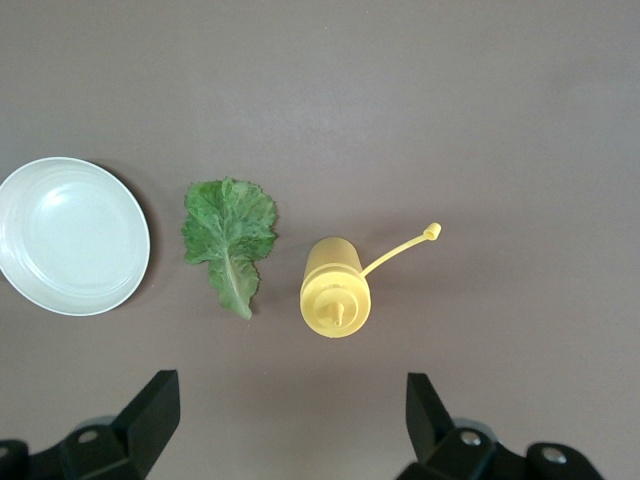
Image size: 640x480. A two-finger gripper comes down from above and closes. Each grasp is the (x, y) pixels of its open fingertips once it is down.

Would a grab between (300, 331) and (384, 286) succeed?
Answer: Yes

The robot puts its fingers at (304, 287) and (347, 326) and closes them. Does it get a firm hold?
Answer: No

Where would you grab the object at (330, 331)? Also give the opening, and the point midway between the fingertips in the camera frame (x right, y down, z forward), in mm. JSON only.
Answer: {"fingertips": [[292, 306], [378, 288]], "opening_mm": 79, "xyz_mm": [11, 50, 350]}

